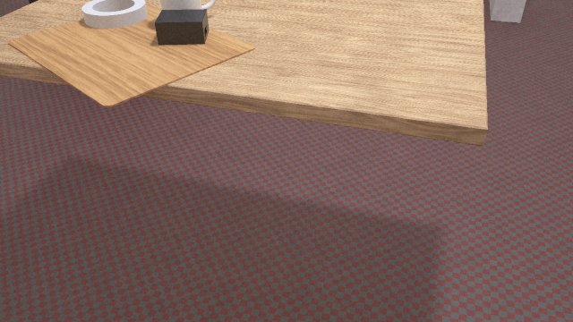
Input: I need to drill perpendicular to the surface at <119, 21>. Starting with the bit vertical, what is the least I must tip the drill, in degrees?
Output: Approximately 90°.
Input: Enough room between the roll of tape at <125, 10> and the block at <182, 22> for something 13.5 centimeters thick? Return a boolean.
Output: False
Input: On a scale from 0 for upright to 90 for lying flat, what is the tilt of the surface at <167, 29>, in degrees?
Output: Approximately 0°.
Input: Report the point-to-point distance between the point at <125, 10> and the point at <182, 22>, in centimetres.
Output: Approximately 16.1 centimeters.
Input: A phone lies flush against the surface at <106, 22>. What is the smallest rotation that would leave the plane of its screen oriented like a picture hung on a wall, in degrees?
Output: Approximately 0°.
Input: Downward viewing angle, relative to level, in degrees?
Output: Approximately 36°.
